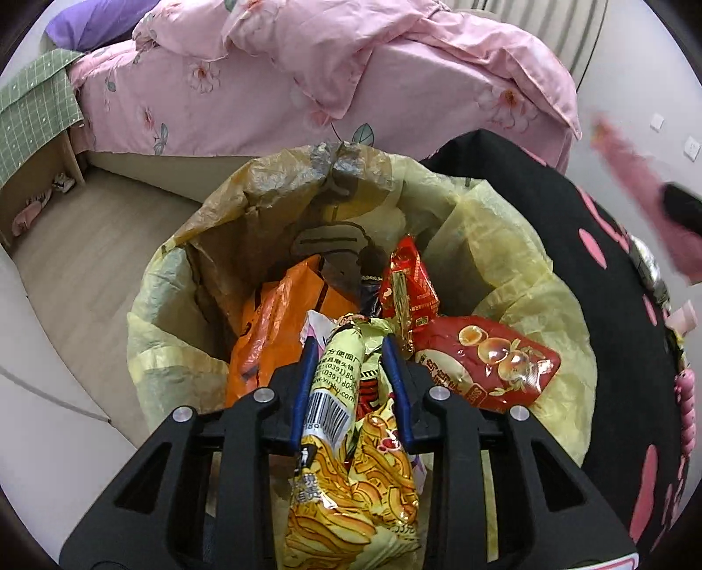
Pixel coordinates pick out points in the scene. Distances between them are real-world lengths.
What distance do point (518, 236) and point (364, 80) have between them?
0.378 m

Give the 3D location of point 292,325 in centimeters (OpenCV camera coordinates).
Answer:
(-3.1, 2.6, 14.7)

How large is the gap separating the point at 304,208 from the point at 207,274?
0.235 feet

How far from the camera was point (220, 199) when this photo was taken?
4.88 inches

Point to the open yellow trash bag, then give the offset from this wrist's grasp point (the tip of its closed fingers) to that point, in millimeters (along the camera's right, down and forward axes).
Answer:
[518, 263], offset (103, -45, 8)

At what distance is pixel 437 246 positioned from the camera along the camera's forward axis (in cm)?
18.0

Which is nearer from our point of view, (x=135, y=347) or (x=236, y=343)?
(x=135, y=347)

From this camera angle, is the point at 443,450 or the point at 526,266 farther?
the point at 526,266

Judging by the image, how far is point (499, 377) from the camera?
4.00 inches

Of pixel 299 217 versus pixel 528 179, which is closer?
pixel 299 217

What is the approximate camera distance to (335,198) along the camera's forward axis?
0.563 feet

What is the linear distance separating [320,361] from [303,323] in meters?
0.052

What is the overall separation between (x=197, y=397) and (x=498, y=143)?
1.114 ft

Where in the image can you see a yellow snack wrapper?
(347,439)

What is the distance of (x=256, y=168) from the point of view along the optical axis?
0.457 ft

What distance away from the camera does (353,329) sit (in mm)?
119

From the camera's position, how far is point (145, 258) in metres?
0.658

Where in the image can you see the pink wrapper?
(645, 193)

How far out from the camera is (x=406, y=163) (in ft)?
0.544

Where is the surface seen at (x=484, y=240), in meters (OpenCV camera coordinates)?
(0.087, -0.025, 0.155)
